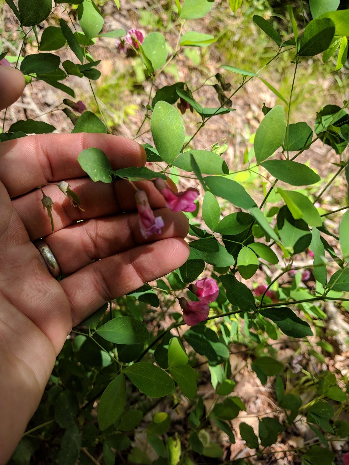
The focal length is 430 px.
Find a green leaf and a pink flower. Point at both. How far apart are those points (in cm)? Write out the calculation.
Green leaf: at (167, 130), depth ≈ 19.3 cm
Pink flower: at (147, 216), depth ≈ 19.1 cm
Gap across the image ≈ 4.0 cm
Depth gap = 19.3 - 19.1 = 0.2 cm
Distance = √(gap across the image² + depth gap²) = √(4.0² + 0.2²) = 4.0 cm
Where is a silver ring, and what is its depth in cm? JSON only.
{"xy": [48, 257], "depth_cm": 22.7}
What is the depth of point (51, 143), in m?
0.218
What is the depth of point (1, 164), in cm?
21.6
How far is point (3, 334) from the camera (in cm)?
19.3
